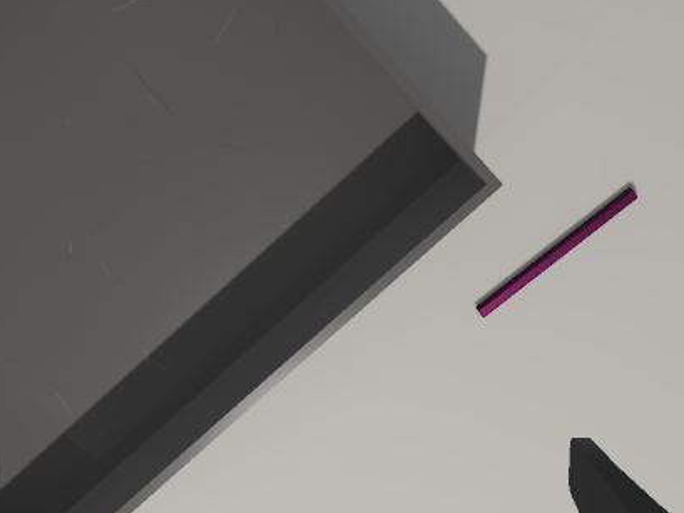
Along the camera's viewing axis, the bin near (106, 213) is 30.7 centimetres out.
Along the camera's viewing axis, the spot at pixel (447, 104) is 30.3 centimetres out.
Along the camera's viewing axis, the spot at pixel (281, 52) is 29.6 centimetres out.
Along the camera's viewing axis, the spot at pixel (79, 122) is 30.0 centimetres out.
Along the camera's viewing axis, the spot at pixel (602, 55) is 30.0 centimetres out.
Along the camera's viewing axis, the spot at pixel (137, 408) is 32.2 centimetres out.
